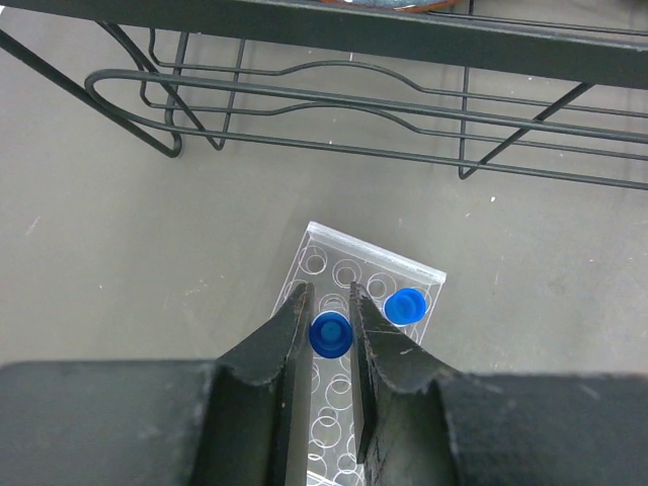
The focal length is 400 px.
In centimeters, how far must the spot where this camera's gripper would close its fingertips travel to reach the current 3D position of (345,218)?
9.7

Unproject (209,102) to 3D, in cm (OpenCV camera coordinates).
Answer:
(-7.6, -9.0, 25.0)

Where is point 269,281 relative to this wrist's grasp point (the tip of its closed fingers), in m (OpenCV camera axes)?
(-0.036, 0.004, 0.085)

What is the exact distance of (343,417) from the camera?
219 millimetres

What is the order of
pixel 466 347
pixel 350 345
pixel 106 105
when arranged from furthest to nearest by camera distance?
pixel 466 347 → pixel 106 105 → pixel 350 345

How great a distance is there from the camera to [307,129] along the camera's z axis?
248mm

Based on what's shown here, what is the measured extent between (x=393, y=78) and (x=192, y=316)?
0.19 metres

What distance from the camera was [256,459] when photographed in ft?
0.18

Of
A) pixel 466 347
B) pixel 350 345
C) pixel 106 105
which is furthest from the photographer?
pixel 466 347

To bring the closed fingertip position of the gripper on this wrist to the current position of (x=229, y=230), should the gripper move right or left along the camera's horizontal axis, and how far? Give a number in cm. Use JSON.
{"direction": "left", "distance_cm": 6.1}

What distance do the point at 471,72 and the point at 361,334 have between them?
8.58 inches

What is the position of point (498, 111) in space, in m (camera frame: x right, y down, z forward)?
(0.106, -0.083, 0.246)

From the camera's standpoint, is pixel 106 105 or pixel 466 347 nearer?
pixel 106 105

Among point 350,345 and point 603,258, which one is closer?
point 350,345

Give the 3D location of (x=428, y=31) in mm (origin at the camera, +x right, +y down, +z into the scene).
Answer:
(23, -48, 89)

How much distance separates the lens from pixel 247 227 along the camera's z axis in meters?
0.24

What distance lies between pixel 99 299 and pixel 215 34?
194mm

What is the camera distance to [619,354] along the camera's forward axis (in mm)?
224

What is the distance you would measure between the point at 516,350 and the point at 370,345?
0.17 m

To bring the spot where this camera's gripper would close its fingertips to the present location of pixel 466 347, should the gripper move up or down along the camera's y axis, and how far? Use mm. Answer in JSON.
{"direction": "down", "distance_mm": 41}

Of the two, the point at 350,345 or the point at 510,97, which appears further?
the point at 510,97

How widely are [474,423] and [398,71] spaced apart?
255 millimetres

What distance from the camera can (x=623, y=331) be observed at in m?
0.23

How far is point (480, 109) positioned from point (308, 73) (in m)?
0.11

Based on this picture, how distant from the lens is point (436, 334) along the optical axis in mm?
228

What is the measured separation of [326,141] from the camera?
247 mm

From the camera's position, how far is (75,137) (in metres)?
0.25
